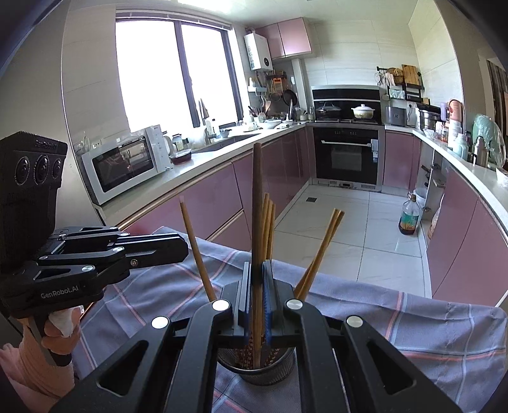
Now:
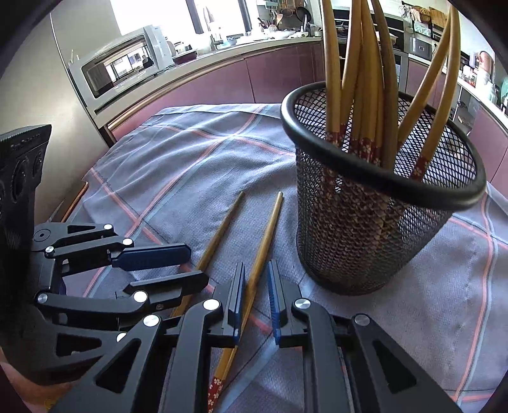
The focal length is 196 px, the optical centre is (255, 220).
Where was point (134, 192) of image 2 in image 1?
[146, 311]
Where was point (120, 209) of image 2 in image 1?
[137, 321]
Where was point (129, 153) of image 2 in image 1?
[137, 273]
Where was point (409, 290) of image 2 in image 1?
[294, 388]
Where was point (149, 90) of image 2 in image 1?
[150, 199]
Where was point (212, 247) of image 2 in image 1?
hidden
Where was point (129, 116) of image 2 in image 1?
[133, 221]
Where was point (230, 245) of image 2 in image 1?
hidden
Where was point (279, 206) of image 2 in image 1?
hidden
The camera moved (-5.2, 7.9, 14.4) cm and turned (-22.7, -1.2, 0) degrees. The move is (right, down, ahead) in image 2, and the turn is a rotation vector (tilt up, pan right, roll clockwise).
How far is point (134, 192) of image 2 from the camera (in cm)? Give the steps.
Match in image 1: (146, 311)
Lens distortion: too large to triangulate
Depth by eye ≈ 20.8 cm
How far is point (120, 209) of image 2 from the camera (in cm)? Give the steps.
Match in image 1: (137, 321)
Lens distortion: too large to triangulate
Depth by eye ≈ 19.7 cm
